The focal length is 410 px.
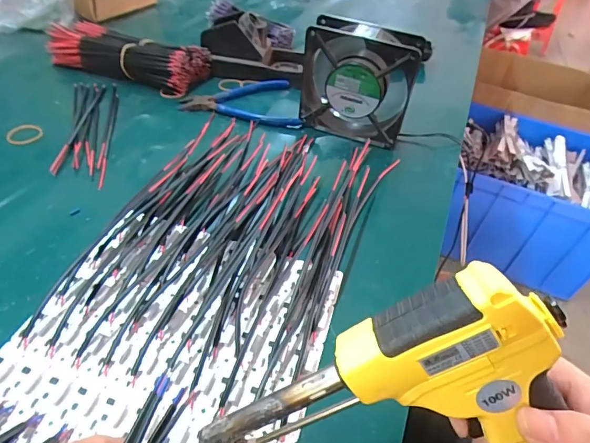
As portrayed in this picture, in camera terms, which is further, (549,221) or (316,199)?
(549,221)

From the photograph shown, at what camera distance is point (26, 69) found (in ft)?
1.913

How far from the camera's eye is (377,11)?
1007mm

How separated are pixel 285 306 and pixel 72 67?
48.1 cm

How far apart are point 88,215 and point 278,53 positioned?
0.396 metres

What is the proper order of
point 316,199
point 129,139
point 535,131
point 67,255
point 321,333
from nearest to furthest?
1. point 321,333
2. point 67,255
3. point 316,199
4. point 129,139
5. point 535,131

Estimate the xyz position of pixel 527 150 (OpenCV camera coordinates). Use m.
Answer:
(0.939, -0.288, 1.671)

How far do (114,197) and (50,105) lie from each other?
0.206 metres

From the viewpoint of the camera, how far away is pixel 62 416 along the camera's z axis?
0.783 feet

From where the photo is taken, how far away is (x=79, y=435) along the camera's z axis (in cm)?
23.2

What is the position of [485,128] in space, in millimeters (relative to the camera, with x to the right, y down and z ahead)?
(759, -373, 1654)

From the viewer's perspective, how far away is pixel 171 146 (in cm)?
44.8

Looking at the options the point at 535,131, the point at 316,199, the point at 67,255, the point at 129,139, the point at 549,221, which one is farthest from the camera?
the point at 535,131

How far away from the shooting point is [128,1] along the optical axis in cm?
71.1

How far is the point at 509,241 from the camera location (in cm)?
135.8

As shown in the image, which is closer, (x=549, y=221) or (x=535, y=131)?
(x=549, y=221)

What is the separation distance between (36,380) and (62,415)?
0.101 feet

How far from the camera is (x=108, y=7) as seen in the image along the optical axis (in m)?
0.683

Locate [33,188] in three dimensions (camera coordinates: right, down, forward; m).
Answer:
(-0.238, -0.030, 0.377)

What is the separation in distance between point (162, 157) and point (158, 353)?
0.226 m

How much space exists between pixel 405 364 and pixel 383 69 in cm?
34.4

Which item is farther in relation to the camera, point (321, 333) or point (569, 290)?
point (569, 290)

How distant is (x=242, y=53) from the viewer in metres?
0.573
